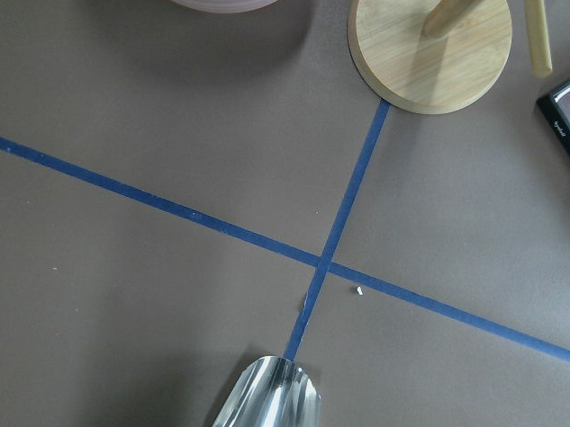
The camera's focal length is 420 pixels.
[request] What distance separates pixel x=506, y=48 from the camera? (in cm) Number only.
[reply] 37.4
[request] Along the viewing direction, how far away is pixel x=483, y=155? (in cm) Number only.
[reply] 38.3
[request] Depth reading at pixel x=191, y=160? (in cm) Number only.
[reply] 36.3
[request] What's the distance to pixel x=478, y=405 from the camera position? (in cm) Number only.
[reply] 37.8
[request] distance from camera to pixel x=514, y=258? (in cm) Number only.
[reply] 38.3
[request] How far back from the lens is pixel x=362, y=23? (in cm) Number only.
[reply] 36.4
